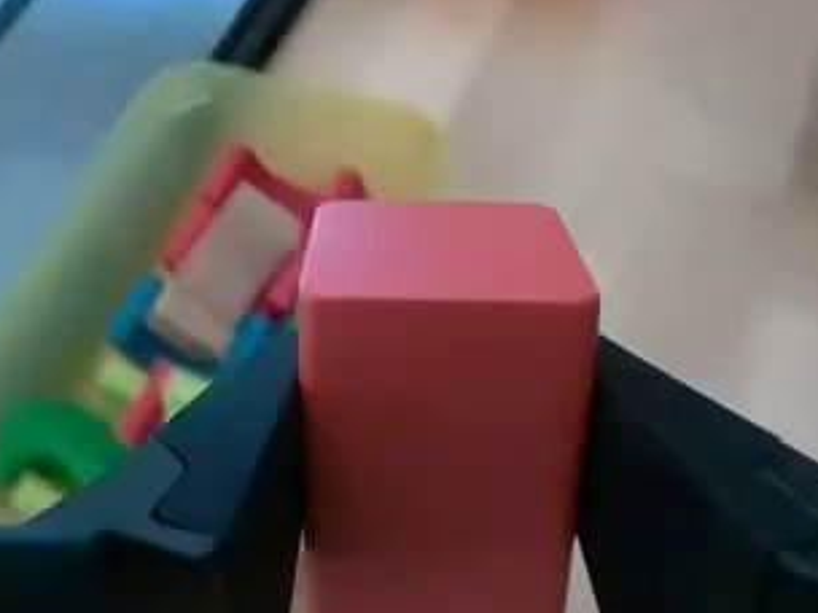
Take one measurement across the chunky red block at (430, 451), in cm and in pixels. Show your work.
Physical size ≈ 2.7 cm
Opposite edges: (308, 451), (579, 451)
Size in pixels = 579 - 308 = 271 px
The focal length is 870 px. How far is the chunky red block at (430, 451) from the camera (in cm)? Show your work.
Depth = focal length × physical size / size in pixels = 870 × 2.7 / 271 = 8.7 cm
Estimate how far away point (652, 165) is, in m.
0.355
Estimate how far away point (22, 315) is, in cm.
30.6
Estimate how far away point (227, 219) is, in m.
0.329
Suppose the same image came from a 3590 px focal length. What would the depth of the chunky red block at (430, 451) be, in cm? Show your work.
Depth = focal length × physical size / size in pixels = 3590 × 2.7 / 271 = 35.8 cm
